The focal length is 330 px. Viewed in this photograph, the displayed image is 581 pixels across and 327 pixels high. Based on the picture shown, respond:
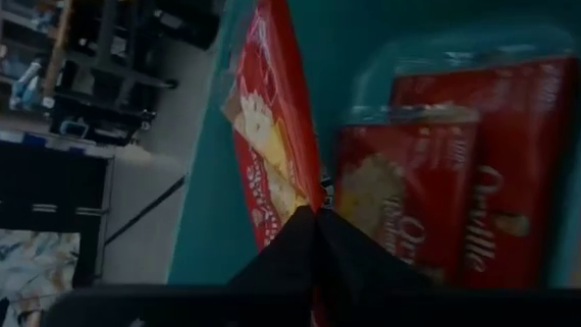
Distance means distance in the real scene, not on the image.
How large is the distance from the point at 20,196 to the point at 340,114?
466.7cm

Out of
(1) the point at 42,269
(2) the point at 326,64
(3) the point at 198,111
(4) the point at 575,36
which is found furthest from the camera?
(1) the point at 42,269

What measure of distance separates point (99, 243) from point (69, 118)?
1.572 metres

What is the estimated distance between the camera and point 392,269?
0.064 m

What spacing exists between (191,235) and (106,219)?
176.17 inches

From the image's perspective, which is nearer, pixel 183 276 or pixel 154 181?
pixel 183 276

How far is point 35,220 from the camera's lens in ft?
12.077

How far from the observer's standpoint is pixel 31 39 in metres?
3.786

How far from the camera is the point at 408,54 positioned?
0.745ft

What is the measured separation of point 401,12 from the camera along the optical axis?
0.206 m

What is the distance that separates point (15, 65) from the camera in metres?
3.826

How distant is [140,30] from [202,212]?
3.678 m

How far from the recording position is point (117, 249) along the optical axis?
11.719 ft

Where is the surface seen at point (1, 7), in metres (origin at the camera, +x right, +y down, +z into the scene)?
(-3.141, -1.695, 3.546)

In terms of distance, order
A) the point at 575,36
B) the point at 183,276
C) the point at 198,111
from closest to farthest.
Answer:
the point at 575,36 → the point at 183,276 → the point at 198,111

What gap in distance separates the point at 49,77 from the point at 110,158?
66.59 inches

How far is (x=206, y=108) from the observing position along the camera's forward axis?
20.5 centimetres

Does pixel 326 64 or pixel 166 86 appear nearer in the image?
pixel 326 64

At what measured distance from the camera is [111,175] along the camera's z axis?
166.32 inches

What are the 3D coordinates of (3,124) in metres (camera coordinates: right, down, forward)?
(-3.468, -0.469, 3.926)

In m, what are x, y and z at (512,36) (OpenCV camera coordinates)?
(0.120, -0.069, 0.179)

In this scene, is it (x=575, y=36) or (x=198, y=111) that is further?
(x=198, y=111)

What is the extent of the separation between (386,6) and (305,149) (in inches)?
5.67
